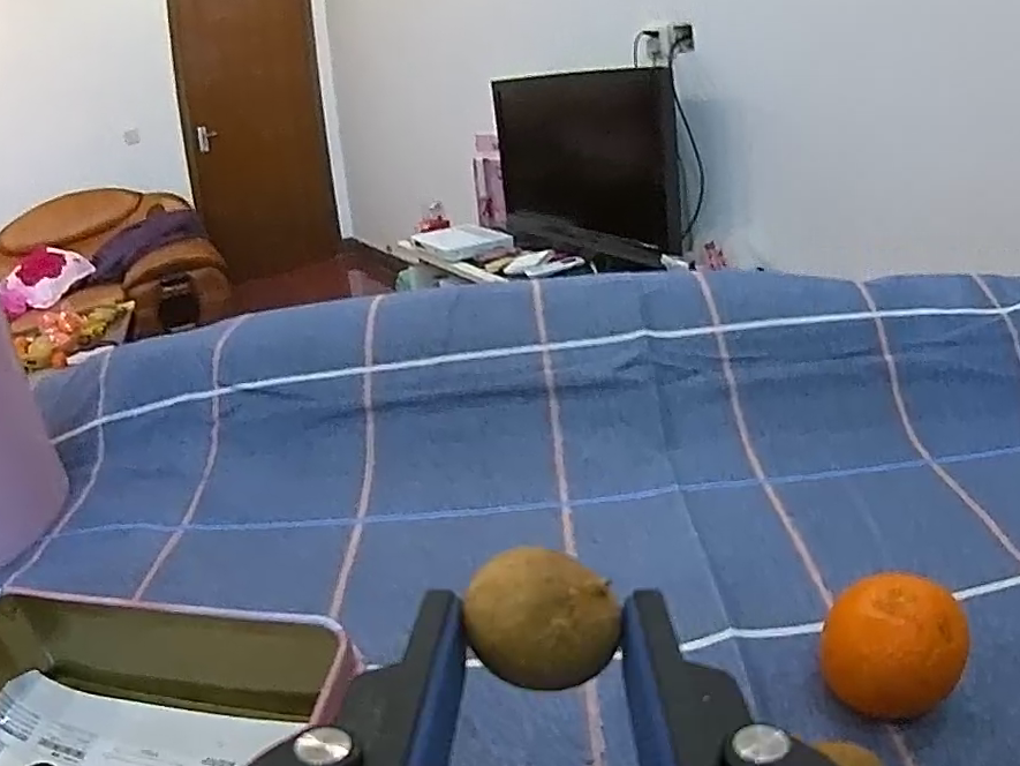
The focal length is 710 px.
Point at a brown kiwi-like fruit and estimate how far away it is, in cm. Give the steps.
Pixel: (538, 615)
Endpoints: (469, 584), (611, 655)
Apparent size = √((611 − 469)² + (655 − 584)²) = 159 px
Real size ≈ 2.7 cm
Depth = focal length × real size / apparent size = 710 × 2.7 / 159 = 12.1 cm
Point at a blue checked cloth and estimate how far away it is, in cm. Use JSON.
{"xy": [737, 443], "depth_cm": 32.4}
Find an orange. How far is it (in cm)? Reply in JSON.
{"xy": [897, 636], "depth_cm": 17.4}
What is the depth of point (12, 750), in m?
0.176
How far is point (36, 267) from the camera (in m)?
2.605
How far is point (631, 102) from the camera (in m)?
1.497
